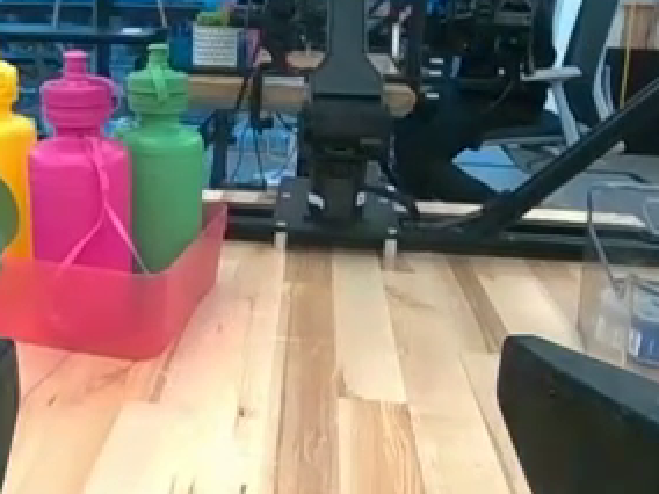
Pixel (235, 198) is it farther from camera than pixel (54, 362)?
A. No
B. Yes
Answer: B
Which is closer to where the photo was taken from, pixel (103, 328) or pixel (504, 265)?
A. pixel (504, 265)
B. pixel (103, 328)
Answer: B
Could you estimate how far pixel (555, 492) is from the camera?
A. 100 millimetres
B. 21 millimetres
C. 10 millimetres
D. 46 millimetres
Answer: A
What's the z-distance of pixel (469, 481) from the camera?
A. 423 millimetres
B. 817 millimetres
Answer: A
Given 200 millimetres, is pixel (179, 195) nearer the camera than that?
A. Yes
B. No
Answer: B
